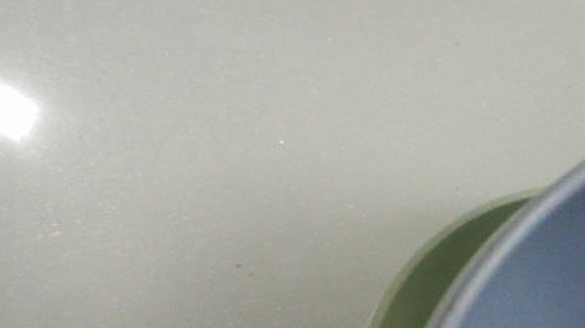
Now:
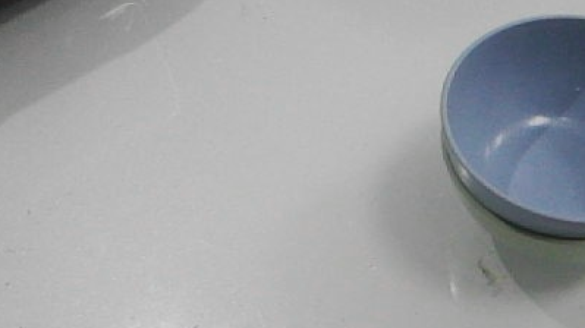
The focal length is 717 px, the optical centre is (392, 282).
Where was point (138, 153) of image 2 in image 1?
out of view
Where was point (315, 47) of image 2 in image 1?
[144, 42]
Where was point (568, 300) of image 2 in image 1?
out of view
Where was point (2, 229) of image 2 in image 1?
out of view
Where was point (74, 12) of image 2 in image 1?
out of view
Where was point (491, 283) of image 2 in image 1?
out of view
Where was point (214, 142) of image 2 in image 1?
out of view
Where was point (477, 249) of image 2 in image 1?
out of view
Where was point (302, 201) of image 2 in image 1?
out of view
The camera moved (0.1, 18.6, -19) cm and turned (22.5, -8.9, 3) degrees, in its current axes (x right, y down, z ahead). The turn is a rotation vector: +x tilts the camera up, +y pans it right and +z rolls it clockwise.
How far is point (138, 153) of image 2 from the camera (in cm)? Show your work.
Same point in image 1: out of view, so can't triangulate
Depth by eye ≈ 45.7 cm
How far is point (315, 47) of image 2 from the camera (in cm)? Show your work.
Same point in image 1: (144, 42)
Lens distortion: small
Without the rotation = (144, 42) rotated by (-22.5, 8.9, -3) degrees = (269, 345)
Shift in y = 345 − 47 = 298 px
Pixels from centre = 345 − 282 = 63 px
Depth = (focal length × move down − pixels from centre × move ahead) ÷ shift = (717 × 18.6 − 63 × (-19)) ÷ 298 = (13336.2 − (-1197)) ÷ 298 = 14533.2 ÷ 298 = 48.8 cm
